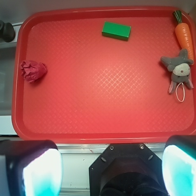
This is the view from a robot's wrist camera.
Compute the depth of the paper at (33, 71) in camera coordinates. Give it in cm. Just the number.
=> 26.9
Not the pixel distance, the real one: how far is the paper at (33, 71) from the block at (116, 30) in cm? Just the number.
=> 20.1
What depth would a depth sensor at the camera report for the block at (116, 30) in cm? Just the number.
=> 30.1
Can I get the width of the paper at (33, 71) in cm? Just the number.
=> 5.2
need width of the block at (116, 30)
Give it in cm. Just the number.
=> 3.4
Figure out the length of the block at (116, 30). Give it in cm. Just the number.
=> 6.3
